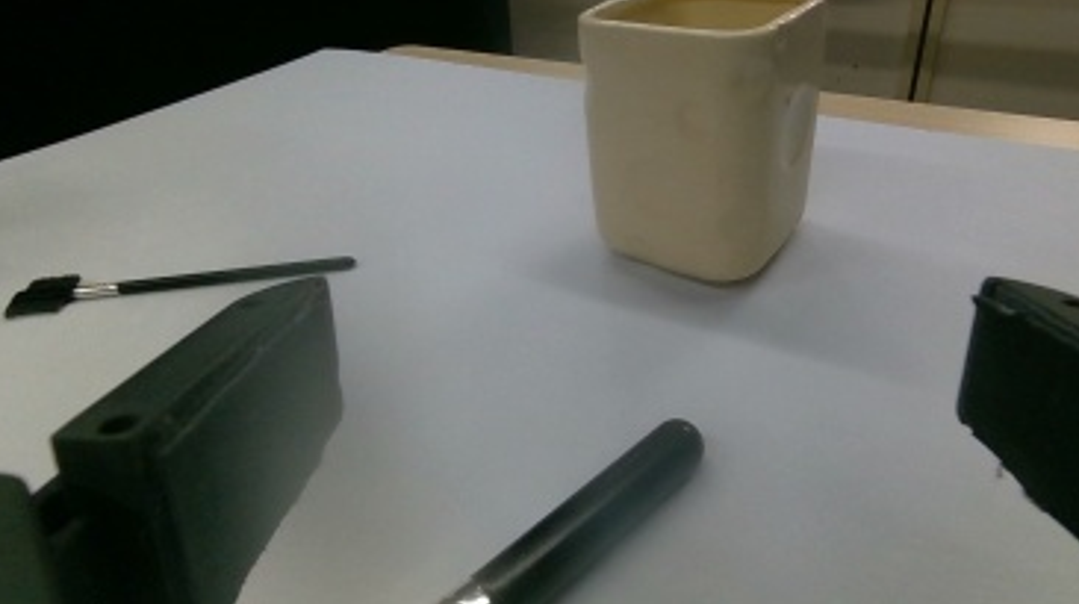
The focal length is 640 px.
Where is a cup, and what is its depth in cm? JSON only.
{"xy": [700, 48], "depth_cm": 22.0}
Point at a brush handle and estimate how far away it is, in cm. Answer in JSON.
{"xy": [145, 281], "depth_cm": 31.3}
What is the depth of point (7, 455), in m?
0.229
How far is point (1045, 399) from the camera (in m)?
0.071
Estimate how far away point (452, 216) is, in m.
0.348
